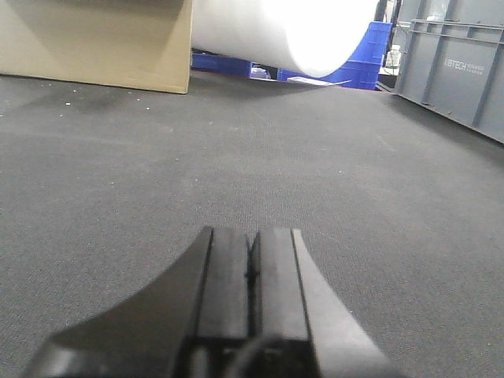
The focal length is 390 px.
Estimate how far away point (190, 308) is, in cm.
7.3
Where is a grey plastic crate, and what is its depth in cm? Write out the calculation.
Location: (452, 70)
Edge pixels: (449, 117), (458, 23)
Size in pixels = √((458 − 449)² + (117 − 23)²) = 94 px
Real size ≈ 22.8 cm
Depth = focal length × real size / size in pixels = 390 × 22.8 / 94 = 94.6 cm
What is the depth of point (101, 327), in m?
0.07
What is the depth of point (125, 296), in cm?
29.3
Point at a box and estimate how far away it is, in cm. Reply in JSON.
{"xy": [131, 43], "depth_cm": 90.2}
